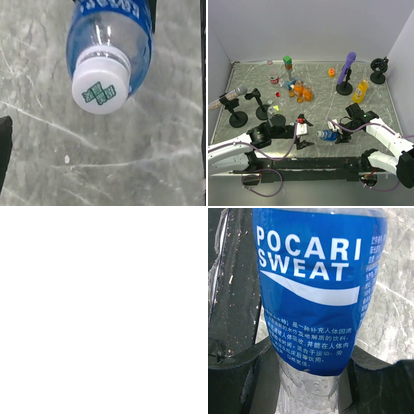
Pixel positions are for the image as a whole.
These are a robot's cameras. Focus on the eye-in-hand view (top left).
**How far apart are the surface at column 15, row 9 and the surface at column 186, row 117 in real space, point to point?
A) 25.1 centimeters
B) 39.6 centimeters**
A

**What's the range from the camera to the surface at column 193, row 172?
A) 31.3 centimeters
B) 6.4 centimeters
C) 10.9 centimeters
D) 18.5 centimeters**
A

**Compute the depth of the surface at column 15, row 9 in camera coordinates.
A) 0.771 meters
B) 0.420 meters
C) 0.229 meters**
B

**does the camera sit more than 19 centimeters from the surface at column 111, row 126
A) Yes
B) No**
A

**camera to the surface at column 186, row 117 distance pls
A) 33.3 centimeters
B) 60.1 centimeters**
A

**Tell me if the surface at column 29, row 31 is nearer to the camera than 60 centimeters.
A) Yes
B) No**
A

